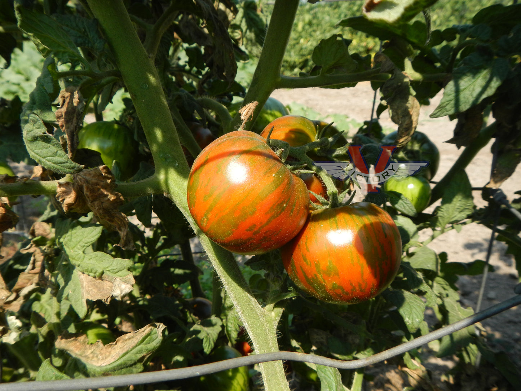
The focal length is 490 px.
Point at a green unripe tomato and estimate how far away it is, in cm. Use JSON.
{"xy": [112, 145], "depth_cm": 39.8}
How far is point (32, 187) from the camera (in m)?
0.30
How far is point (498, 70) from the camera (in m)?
0.33
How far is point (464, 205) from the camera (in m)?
0.42
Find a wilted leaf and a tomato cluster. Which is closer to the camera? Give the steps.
Wilted leaf: at (113, 350), depth ≈ 31.5 cm
Tomato cluster: at (285, 218), depth ≈ 27.5 cm
Comparison: 27.5 < 31.5
Closer to the camera: tomato cluster
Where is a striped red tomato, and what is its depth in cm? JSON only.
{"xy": [245, 195], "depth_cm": 26.4}
